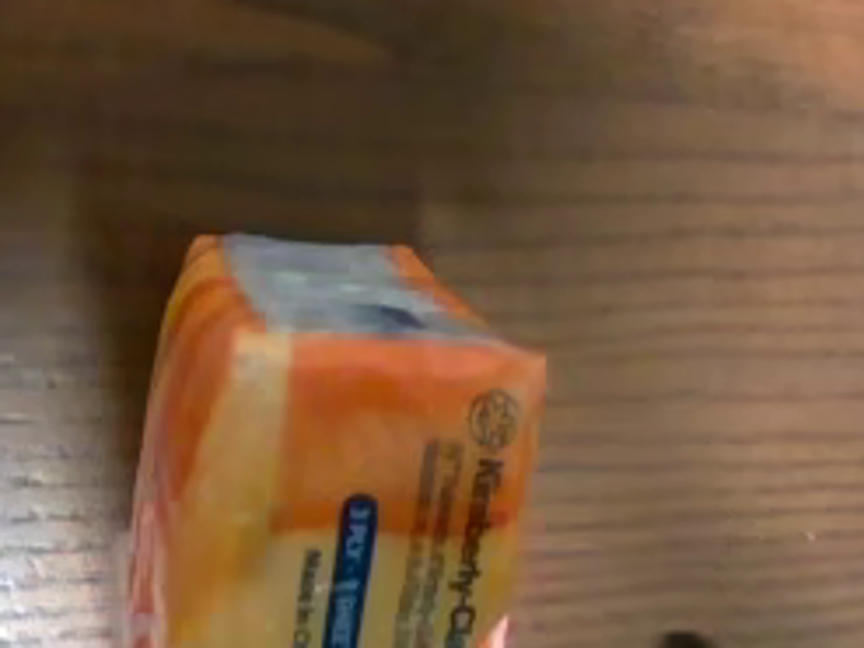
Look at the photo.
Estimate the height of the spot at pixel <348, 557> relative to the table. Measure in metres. approximately 0.052 meters
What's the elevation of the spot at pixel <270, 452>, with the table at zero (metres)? approximately 0.049 meters
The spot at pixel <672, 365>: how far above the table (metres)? approximately 0.000 meters
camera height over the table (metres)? approximately 0.123 meters
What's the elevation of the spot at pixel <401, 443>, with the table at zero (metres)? approximately 0.052 meters
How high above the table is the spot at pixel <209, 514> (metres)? approximately 0.046 meters
